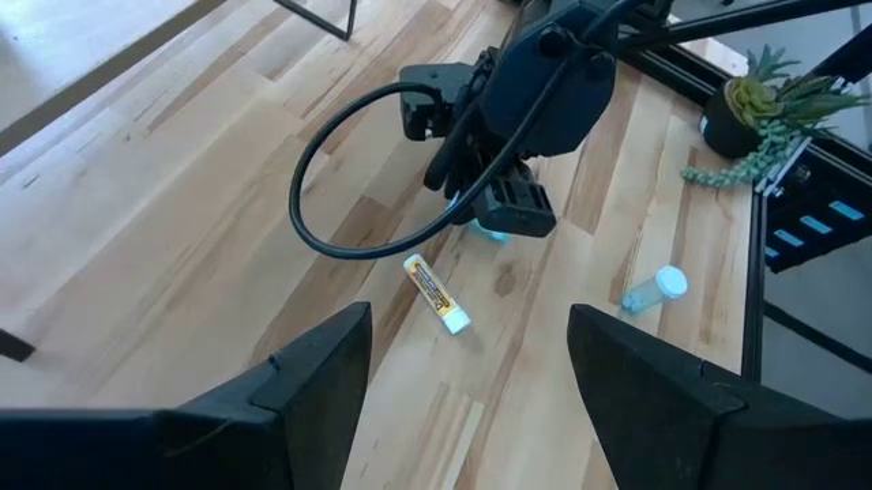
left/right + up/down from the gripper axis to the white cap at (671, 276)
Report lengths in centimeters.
18.9cm right, then 9.7cm down
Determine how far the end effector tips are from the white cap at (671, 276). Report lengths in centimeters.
about 32.9cm
